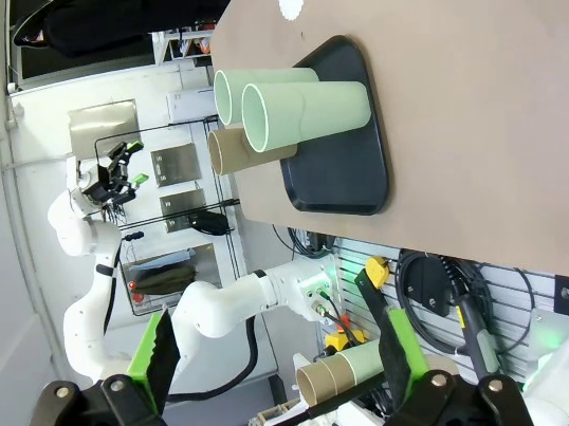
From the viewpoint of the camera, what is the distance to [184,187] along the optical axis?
4254 mm

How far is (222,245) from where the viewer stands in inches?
174.45

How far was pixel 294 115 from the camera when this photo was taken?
44.5 cm

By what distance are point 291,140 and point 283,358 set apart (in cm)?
428.6

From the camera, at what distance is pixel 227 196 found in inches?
174.48

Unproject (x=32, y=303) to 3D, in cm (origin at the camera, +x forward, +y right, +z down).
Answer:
(338.3, -266.4, 96.9)

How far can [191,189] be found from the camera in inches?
168.65

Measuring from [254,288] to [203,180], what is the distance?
3500 mm

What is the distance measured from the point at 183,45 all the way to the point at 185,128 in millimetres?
1206

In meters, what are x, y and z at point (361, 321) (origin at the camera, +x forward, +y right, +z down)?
(0.944, 0.197, 0.277)

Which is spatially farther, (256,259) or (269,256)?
(256,259)

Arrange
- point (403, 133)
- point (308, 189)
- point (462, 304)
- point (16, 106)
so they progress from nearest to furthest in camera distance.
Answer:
point (403, 133) < point (462, 304) < point (308, 189) < point (16, 106)

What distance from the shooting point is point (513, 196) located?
328 millimetres

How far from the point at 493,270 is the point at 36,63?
493.7 centimetres

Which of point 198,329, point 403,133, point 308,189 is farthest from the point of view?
point 198,329

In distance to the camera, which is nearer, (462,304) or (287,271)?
(462,304)

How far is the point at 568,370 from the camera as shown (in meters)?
0.34

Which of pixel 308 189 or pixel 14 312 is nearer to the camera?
pixel 308 189

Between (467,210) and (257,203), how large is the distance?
2.330ft

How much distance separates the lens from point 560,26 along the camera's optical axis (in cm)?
23.2

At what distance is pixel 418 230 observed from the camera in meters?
0.47

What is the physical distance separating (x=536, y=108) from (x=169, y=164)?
13.853ft

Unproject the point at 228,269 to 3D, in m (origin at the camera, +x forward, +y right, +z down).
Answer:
(4.455, -0.650, 0.659)
